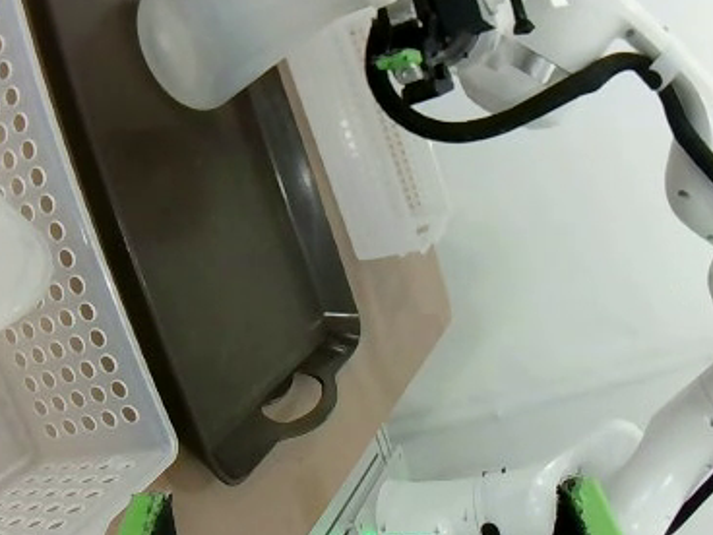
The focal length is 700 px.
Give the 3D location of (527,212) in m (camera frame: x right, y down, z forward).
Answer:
(0.440, -0.143, 1.765)

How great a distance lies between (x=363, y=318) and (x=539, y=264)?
1.164m

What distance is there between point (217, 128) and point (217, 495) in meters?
0.280

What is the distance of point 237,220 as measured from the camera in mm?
532

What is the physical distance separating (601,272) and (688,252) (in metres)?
0.241

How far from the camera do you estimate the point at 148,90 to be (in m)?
0.459

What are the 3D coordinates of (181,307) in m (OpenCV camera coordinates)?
(-0.112, 0.025, 0.437)

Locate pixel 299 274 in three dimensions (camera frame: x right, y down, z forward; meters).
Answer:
(-0.050, 0.006, 0.609)

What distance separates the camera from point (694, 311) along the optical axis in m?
1.736

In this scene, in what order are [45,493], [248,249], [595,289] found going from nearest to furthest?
[45,493] < [248,249] < [595,289]

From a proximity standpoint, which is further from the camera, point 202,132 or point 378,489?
point 378,489

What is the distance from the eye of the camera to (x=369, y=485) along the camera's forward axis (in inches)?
40.34

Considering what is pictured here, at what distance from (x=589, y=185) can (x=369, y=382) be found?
3.905ft

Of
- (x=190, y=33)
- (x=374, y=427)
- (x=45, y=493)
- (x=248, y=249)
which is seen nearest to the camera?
(x=45, y=493)

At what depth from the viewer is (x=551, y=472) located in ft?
3.139

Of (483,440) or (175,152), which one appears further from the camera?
(483,440)

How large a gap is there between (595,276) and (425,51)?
1415 millimetres

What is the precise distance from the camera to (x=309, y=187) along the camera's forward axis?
2.055 ft

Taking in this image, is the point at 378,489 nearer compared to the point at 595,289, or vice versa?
the point at 378,489

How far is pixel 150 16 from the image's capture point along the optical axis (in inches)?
17.81

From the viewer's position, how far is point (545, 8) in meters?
0.513

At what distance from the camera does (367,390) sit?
2.294 feet

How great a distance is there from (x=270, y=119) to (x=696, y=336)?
61.13 inches
